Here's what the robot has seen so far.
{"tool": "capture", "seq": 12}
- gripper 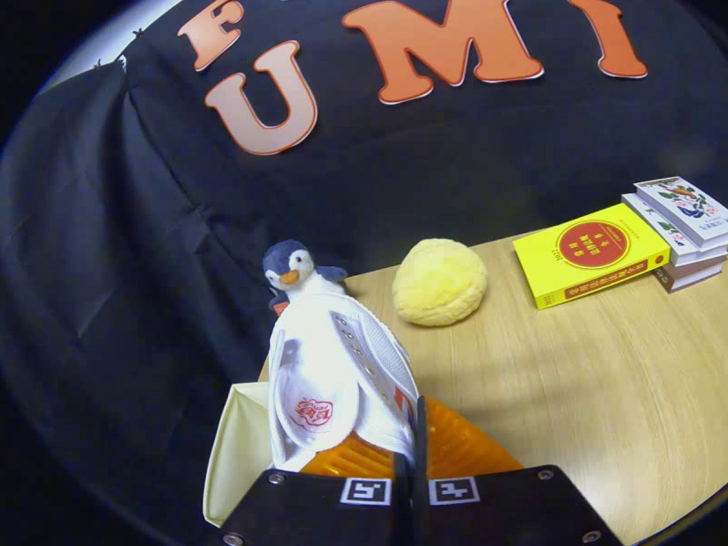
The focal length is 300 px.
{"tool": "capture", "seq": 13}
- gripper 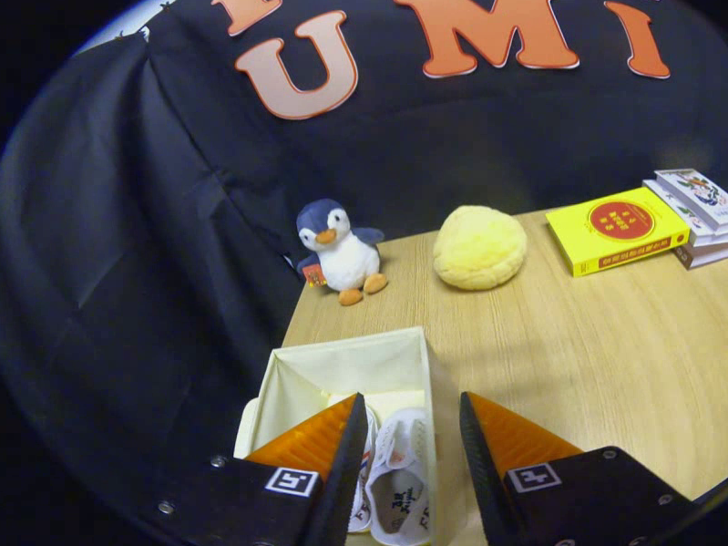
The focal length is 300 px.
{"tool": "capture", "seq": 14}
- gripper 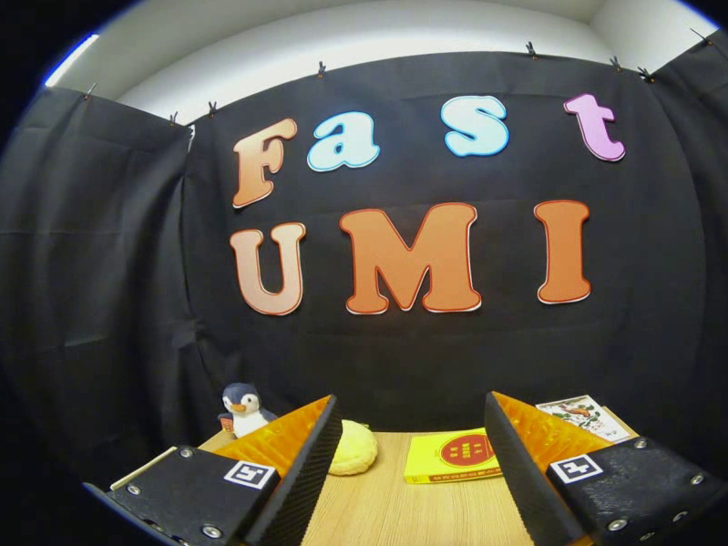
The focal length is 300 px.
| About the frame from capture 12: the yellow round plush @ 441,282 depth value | 44.4 cm. |
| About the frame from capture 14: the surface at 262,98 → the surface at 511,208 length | 103.7 cm. |
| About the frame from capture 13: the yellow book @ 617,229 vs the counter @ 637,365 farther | The yellow book. |
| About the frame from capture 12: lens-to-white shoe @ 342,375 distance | 12.8 cm. |
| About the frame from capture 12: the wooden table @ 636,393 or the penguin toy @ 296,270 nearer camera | The wooden table. |
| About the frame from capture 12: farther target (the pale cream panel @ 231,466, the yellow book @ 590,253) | The yellow book. |
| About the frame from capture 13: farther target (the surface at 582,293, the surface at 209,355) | The surface at 209,355. |
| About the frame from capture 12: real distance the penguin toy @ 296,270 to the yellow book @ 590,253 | 51.8 cm. |
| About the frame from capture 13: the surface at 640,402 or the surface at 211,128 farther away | The surface at 211,128. |
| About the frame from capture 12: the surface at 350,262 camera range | 86.6 cm. |
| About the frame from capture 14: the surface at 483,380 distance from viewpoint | 69.9 cm. |
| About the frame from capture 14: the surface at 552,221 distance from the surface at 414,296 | 43.2 cm. |
